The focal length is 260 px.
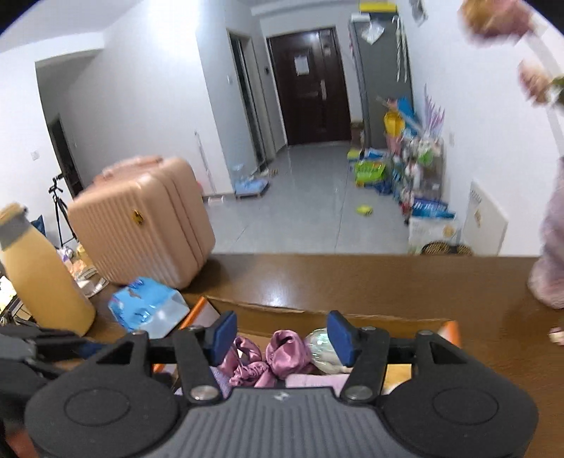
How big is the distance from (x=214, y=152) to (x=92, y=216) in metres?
2.341

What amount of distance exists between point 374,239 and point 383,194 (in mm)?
755

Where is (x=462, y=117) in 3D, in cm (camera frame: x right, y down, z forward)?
(96.6, -74.2, 102.4)

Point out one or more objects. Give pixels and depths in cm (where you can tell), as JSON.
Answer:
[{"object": "yellow bottle", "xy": [38, 278]}, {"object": "pink suitcase", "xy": [140, 221], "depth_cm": 38.6}, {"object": "brown table", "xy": [370, 282], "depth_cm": 42.1}, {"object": "scrunchie", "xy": [268, 359], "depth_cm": 28.4}]

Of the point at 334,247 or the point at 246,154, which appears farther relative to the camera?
the point at 246,154

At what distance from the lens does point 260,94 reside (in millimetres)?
3328

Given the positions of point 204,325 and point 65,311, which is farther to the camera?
point 65,311

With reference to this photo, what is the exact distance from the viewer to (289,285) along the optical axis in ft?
1.478

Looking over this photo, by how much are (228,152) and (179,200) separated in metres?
2.444

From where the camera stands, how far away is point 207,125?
7.649ft

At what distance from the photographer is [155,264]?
17.38 inches

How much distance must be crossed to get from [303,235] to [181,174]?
160.0cm

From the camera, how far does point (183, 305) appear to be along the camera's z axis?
42.5 cm

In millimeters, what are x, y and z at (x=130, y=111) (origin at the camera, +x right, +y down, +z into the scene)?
(-1792, -1680, 2347)

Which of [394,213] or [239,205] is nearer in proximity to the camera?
[394,213]

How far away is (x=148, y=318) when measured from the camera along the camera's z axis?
36.7cm

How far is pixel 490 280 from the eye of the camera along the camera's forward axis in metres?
0.353

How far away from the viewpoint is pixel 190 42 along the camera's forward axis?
1792mm
